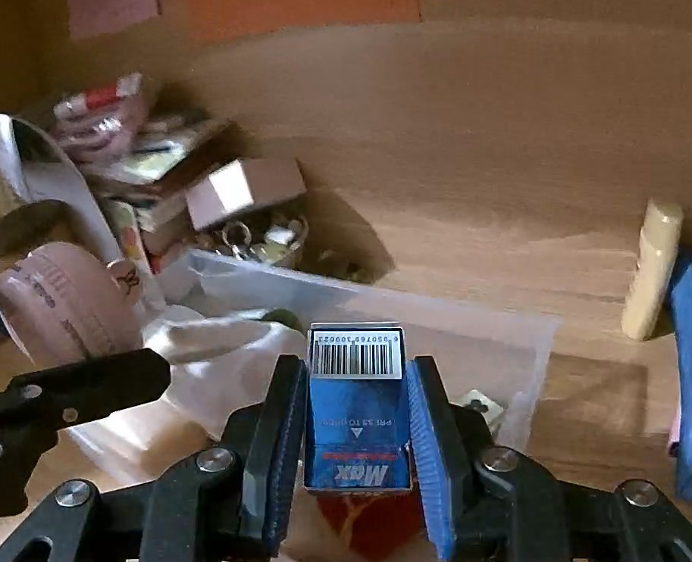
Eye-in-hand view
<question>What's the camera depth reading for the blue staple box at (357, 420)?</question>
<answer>11.5 cm</answer>
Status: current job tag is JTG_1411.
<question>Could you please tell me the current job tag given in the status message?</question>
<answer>JTG_1411</answer>
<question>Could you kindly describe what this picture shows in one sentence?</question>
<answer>A black gripper holds a small blue box over a translucent plastic bin on a wooden surface, with a pink roll and assorted clutter on the left and a pale cylindrical object on the right.</answer>
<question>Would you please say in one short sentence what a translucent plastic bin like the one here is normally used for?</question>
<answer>It is normally used for storing and organising small items.</answer>
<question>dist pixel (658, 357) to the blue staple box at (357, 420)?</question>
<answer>27.0 cm</answer>
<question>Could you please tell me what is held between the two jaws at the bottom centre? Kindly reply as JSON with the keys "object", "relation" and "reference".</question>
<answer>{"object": "small blue box with a barcode", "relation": "between", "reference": "two gripper jaws"}</answer>
